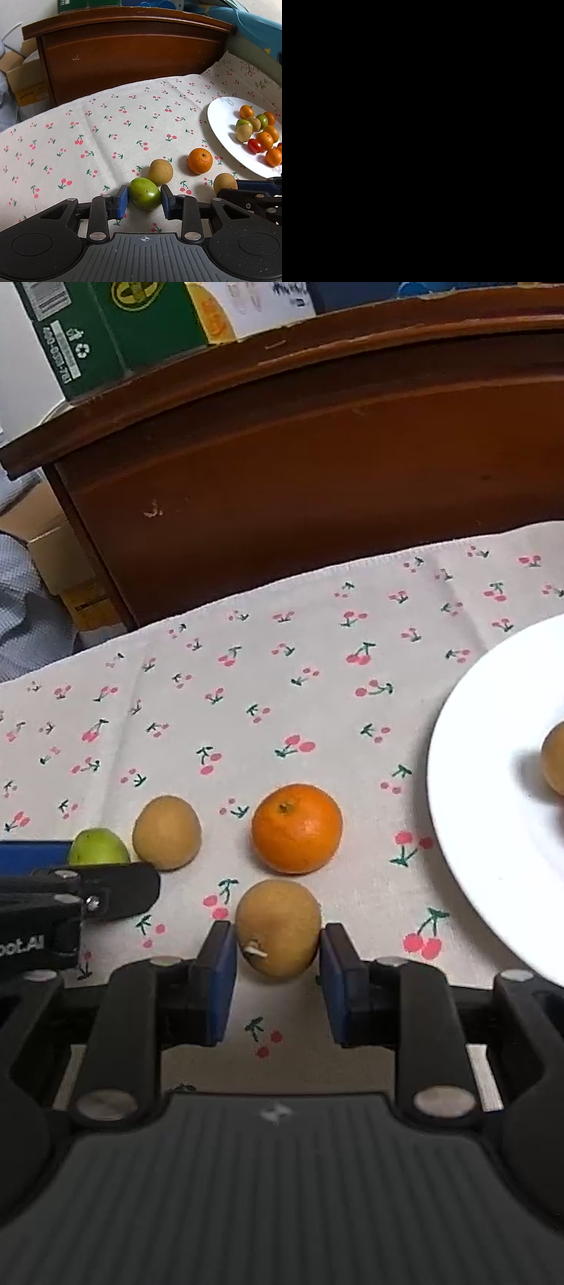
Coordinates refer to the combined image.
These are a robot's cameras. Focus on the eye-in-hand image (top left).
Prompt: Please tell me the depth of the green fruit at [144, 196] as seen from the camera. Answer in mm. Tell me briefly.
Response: The green fruit at [144, 196] appears at a camera distance of 144 mm.

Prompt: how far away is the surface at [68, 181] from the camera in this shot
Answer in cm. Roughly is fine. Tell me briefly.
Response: Measured from the camera, the surface at [68, 181] is 17 cm away.

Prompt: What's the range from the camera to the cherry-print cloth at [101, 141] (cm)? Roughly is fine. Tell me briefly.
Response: From where the picture was taken, the cherry-print cloth at [101, 141] is about 22 cm away.

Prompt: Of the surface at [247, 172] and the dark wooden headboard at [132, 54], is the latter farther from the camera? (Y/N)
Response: Y.

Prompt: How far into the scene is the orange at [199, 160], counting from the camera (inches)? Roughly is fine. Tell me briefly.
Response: The depth of the orange at [199, 160] is 7 in.

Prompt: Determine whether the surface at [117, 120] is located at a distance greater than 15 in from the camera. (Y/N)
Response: N.

